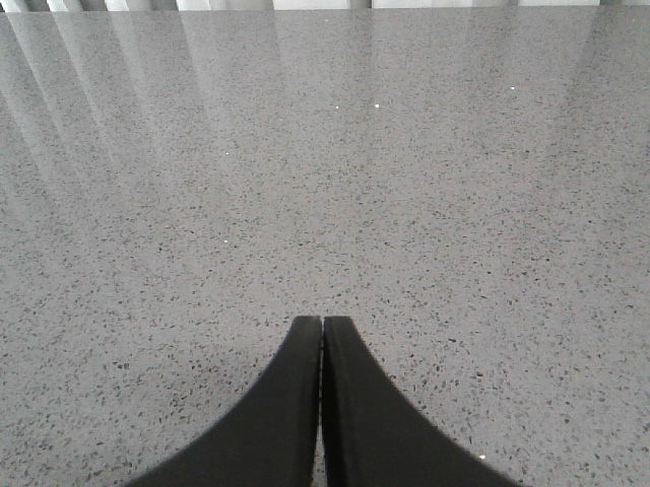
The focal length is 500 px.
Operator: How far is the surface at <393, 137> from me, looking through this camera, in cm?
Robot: 43.7cm
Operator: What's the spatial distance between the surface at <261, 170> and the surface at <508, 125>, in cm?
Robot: 22.0cm
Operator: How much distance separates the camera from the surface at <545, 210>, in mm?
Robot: 358mm
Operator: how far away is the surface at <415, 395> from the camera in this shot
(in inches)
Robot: 10.1in
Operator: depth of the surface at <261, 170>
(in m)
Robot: 0.411m
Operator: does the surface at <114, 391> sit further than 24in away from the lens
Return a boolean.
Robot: false
